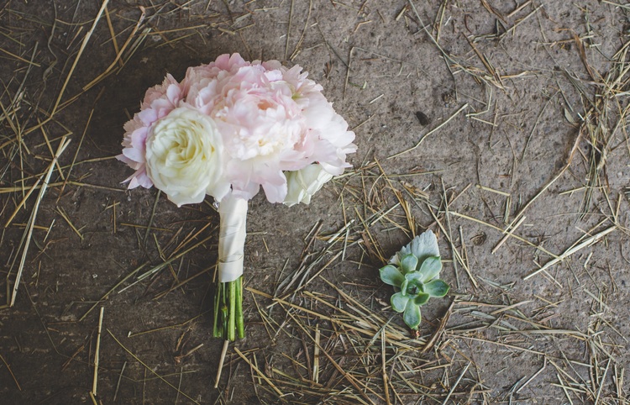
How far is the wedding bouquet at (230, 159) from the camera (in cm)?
83.0
